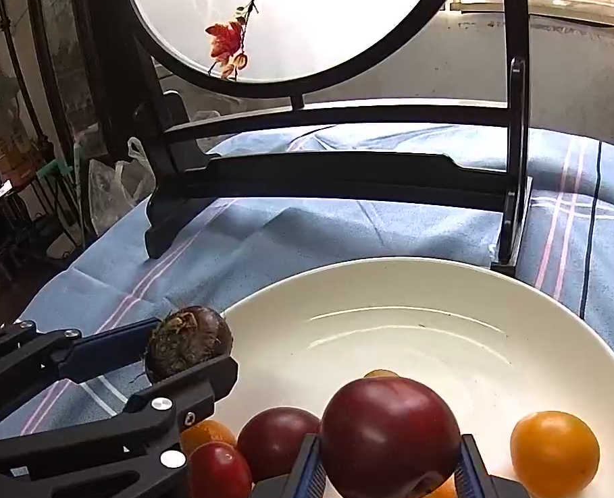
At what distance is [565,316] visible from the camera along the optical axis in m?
0.18

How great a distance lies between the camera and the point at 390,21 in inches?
10.02

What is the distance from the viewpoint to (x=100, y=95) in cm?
130.9

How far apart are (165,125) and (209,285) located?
0.20 metres

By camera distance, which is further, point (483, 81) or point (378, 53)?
point (483, 81)

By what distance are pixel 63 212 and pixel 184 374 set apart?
2.31 meters

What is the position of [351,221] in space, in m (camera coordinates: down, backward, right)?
(-0.024, -0.360, 0.038)

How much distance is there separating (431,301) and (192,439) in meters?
0.15

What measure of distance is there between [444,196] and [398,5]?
0.15 metres

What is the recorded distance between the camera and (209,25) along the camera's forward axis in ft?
1.01

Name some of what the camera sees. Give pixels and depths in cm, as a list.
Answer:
- dark red plum (390, 452): 9.0 cm
- yellow-orange fruit (555, 455): 12.1 cm

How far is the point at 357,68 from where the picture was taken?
11.18 inches

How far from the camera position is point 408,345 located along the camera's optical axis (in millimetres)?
221

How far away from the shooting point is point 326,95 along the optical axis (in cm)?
111.6

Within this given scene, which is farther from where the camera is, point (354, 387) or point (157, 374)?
point (157, 374)

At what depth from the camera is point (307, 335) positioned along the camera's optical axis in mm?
244

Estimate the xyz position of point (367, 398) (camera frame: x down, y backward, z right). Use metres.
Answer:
(0.038, -0.101, 0.015)

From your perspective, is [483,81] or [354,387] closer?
[354,387]
